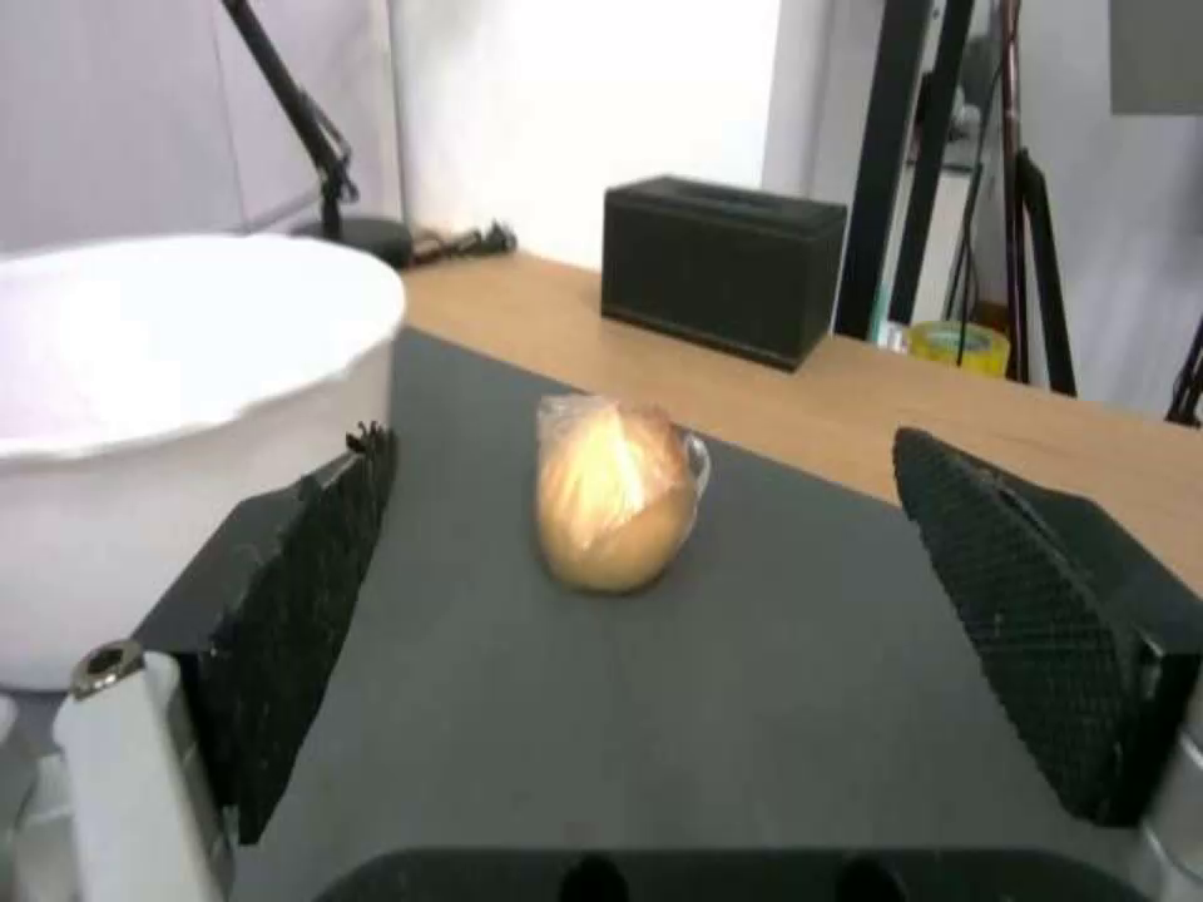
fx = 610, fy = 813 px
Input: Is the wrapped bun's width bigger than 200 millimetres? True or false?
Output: false
